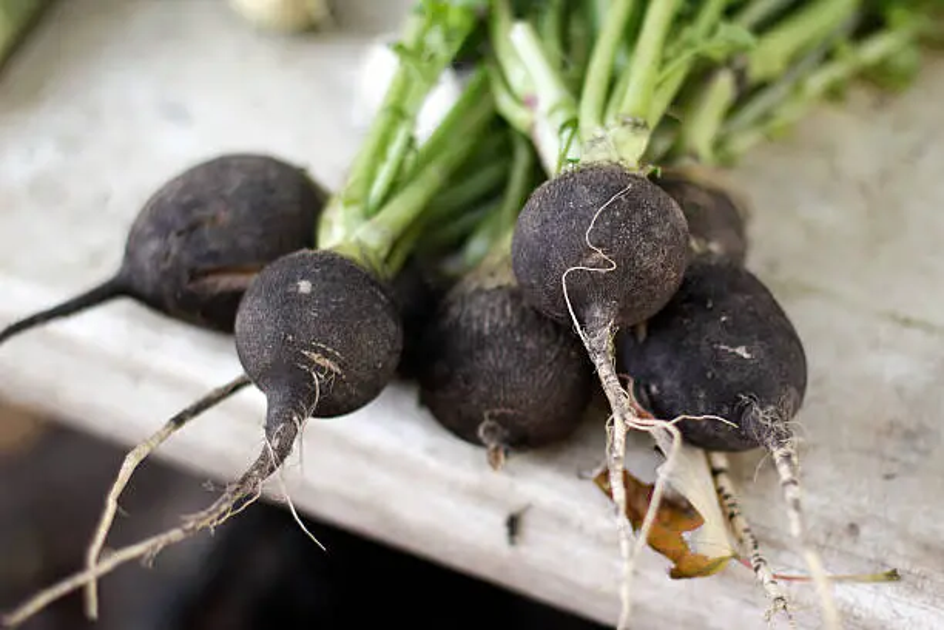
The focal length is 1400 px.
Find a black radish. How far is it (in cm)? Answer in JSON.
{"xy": [502, 368], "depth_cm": 56.8}
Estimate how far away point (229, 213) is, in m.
0.604
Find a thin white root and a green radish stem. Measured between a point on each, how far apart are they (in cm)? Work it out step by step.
Thin white root: at (128, 473), depth ~ 50.5 cm
Green radish stem: at (810, 90), depth ~ 70.3 cm
Gap across the image ~ 34.0 cm
Depth gap = 70.3 - 50.5 = 19.8 cm
Straight-line distance = sqrt(gap across the image**2 + depth gap**2) = sqrt(34.0**2 + 19.8**2) = 39.3 cm
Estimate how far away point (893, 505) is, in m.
0.587
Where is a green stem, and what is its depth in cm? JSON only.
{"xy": [421, 179], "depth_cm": 62.1}
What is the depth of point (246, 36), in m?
0.801
